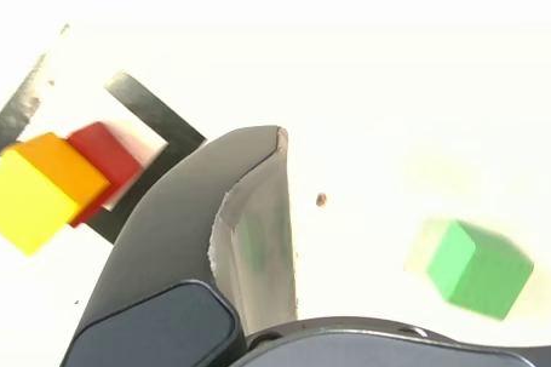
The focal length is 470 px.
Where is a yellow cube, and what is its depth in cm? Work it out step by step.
Position in the image: (40, 183)
Endpoints: (0, 157), (68, 221)
Span in pixels = sqrt((68 - 0)**2 + (221 - 157)**2) = 93 px
Actual span ~ 4.1 cm
Depth = focal length * actual span / span in pixels = 470 * 4.1 / 93 = 20.7 cm
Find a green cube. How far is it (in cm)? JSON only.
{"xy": [478, 271], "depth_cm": 27.4}
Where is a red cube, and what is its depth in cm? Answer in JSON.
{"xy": [95, 141], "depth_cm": 26.6}
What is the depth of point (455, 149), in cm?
29.2
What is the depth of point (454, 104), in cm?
28.4
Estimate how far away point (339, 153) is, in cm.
29.3
